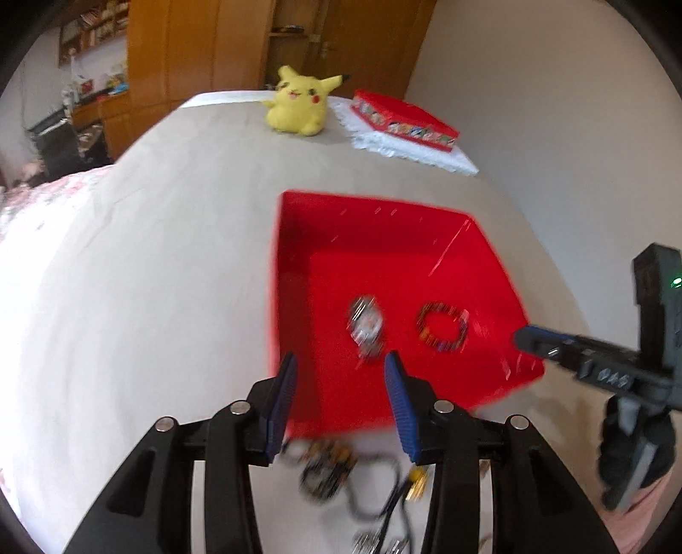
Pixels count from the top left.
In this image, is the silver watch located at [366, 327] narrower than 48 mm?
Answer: Yes
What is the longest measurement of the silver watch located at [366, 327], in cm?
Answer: 5.8
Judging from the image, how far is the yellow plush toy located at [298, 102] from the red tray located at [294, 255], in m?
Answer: 0.351
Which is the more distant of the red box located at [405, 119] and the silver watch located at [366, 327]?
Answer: red box
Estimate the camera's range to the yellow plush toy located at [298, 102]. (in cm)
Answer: 41.2
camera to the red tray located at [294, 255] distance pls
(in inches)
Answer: 11.6
